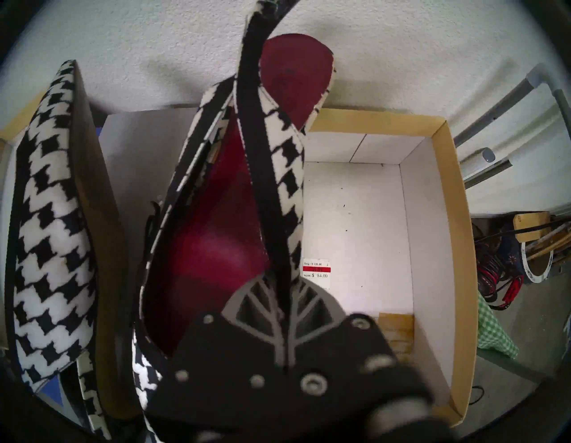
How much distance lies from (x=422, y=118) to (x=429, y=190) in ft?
0.236

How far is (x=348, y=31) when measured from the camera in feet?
0.526

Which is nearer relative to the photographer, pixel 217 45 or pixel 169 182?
pixel 169 182

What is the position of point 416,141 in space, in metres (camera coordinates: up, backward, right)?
(0.081, -0.216, 0.142)

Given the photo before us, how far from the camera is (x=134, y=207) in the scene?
0.150 meters

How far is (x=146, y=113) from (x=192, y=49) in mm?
74

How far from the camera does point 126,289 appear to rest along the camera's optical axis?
133mm

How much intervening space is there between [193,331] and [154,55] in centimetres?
24.1

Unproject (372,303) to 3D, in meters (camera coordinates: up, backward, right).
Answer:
(-0.096, -0.233, 0.100)

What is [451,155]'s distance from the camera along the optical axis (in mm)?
177

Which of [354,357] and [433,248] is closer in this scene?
[354,357]

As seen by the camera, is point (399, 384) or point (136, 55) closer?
point (399, 384)

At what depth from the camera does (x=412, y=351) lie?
0.707 feet

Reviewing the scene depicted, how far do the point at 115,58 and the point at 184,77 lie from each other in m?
0.074

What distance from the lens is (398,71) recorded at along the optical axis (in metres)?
0.198

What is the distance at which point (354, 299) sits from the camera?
234 mm

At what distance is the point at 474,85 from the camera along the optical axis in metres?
0.194
